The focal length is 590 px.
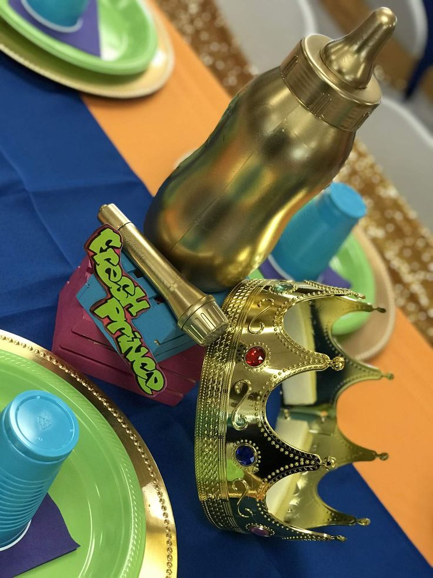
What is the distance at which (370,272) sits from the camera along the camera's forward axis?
0.84m

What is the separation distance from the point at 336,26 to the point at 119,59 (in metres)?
1.18

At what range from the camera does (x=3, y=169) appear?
0.65m

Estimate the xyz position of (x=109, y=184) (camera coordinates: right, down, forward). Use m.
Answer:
(-0.13, -0.13, 0.72)

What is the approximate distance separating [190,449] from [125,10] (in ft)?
2.21

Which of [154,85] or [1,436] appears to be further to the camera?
[154,85]

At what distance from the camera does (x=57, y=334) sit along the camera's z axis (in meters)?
0.53

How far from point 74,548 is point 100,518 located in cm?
3

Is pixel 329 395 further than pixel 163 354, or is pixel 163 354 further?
pixel 329 395

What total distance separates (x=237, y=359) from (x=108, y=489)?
0.46 feet

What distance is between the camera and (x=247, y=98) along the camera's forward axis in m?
0.45

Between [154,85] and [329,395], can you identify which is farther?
[154,85]

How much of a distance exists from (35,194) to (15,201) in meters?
0.03

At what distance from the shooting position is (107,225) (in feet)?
1.55

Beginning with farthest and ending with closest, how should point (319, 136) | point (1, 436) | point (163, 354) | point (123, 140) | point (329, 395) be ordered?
1. point (123, 140)
2. point (329, 395)
3. point (163, 354)
4. point (319, 136)
5. point (1, 436)

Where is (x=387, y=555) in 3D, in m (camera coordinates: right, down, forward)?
(0.17, 0.27, 0.59)

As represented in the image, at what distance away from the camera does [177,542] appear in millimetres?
492

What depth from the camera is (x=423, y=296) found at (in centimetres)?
161

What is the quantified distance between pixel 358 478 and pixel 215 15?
5.38 ft

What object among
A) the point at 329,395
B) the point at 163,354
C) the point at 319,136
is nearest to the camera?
the point at 319,136

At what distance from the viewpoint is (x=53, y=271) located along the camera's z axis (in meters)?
0.60

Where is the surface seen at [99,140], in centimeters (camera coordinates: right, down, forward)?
(-15, -19, 75)

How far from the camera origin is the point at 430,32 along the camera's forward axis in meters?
1.63
